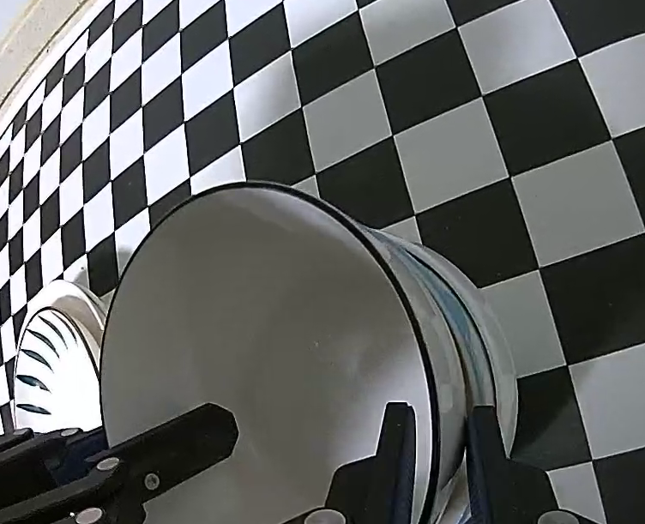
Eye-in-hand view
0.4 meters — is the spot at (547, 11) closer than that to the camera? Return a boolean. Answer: true
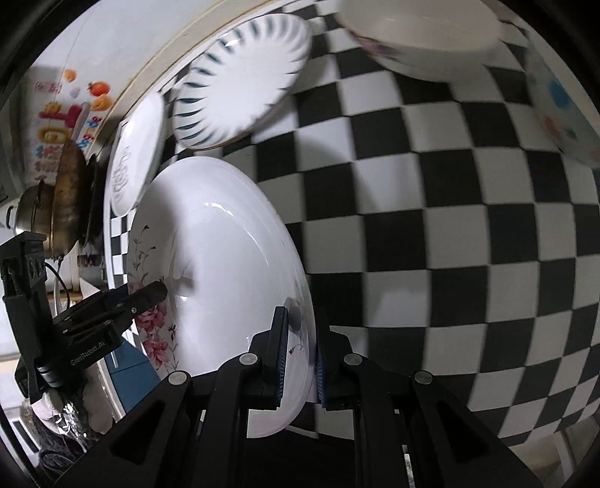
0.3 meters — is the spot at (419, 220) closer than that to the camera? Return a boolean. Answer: true
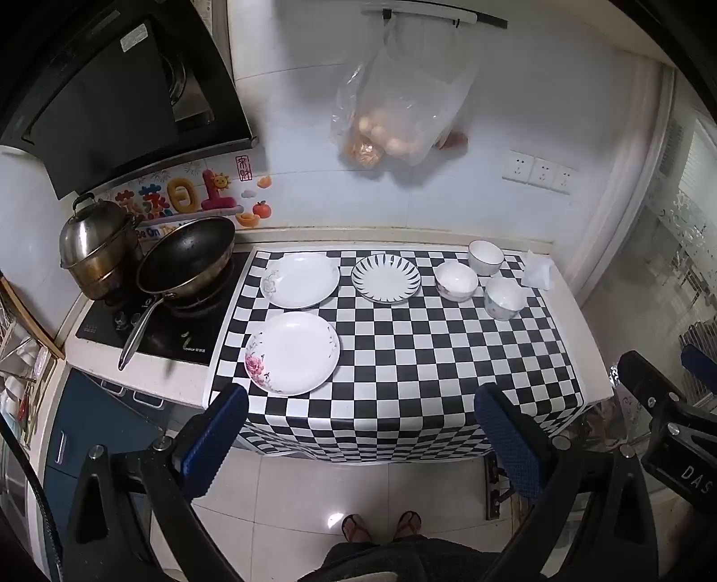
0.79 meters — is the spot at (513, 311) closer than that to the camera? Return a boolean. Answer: true
